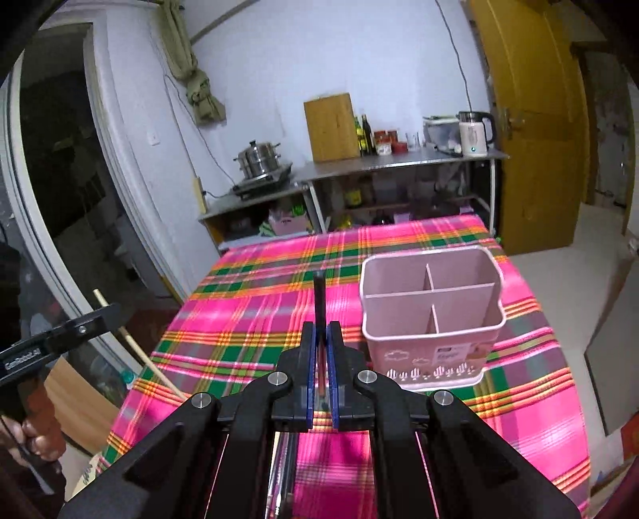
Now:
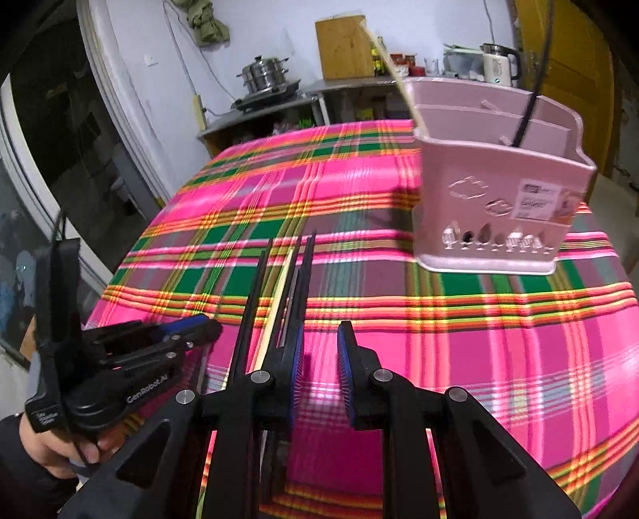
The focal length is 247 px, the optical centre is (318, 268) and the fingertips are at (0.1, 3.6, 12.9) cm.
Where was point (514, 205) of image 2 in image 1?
[433, 359]
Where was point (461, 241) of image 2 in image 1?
[399, 376]
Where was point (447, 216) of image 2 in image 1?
[386, 367]
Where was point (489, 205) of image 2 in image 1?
[414, 360]
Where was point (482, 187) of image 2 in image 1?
[407, 354]
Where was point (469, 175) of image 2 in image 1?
[397, 350]
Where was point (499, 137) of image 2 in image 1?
[430, 306]
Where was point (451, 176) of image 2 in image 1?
[384, 351]
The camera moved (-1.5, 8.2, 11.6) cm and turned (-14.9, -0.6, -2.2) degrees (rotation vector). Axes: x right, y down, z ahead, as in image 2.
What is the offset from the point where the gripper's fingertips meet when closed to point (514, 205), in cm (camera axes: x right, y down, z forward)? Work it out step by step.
Same point in image 1: (433, 359)
Lens distortion: too large to triangulate
Estimated depth ≈ 12.5 cm
Right of the camera ≈ 13.6 cm
Down from the camera ≈ -4.4 cm
Offset = (right, down, depth) - fingertips = (13.6, -4.4, 12.5) - (0.1, 3.6, 12.9) = (13.5, -8.0, -0.4) cm
Between the fingers? no
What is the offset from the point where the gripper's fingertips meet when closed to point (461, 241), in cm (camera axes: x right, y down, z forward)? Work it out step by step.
Same point in image 1: (399, 376)
Lens distortion: too large to triangulate
Estimated depth ≈ 16.6 cm
Right of the camera ≈ 11.1 cm
Down from the camera ≈ -2.1 cm
Offset = (right, down, depth) - fingertips = (11.1, -2.1, 16.6) - (0.1, 3.6, 12.9) = (11.0, -5.7, 3.7) cm
Between the fingers? no
